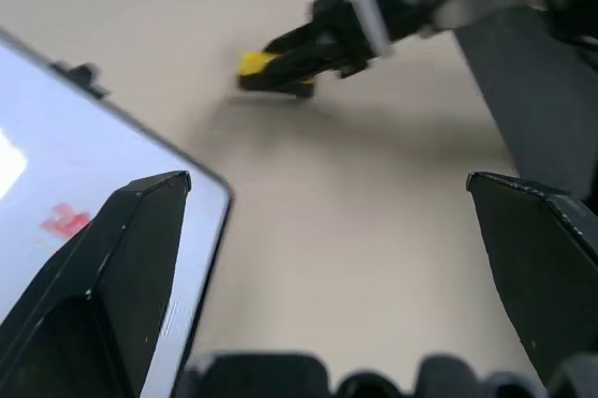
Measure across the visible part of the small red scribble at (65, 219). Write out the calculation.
True size ~ 1.2 cm
Edge pixels: (58, 235), (71, 209)
Size in the image = sqrt((71 - 58)**2 + (235 - 209)**2) = 29 px
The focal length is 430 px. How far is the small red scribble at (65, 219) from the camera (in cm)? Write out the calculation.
Depth = focal length * true size / size in the image = 430 * 1.2 / 29 = 17.8 cm
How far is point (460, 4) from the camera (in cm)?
30.1
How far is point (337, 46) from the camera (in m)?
0.32
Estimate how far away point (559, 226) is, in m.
0.07
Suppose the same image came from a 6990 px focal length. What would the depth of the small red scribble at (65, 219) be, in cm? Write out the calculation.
Depth = focal length * true size / size in the image = 6990 * 1.2 / 29 = 289.2 cm
